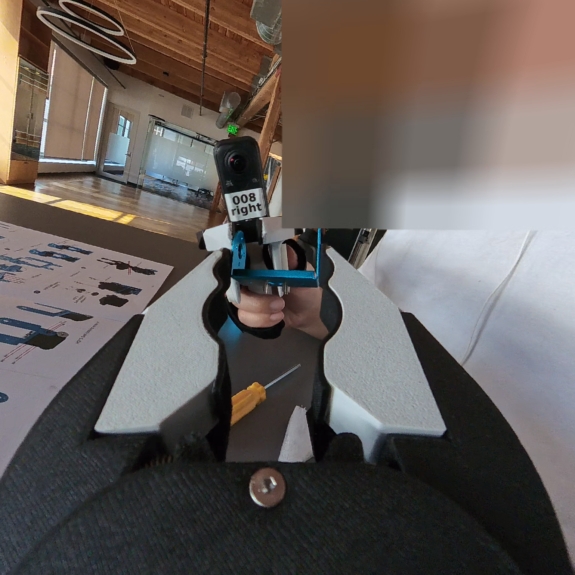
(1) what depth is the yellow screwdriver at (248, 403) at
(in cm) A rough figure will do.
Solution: That's 23 cm.
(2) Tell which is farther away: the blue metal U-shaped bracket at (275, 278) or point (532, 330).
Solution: It's point (532, 330).
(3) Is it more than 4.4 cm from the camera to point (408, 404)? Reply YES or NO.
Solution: YES.
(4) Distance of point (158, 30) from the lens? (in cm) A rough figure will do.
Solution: The depth is 470 cm.
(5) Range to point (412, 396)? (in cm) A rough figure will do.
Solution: Its depth is about 7 cm.
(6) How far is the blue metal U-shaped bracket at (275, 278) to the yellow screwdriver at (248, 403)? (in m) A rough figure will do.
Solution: Roughly 0.13 m in a straight line.
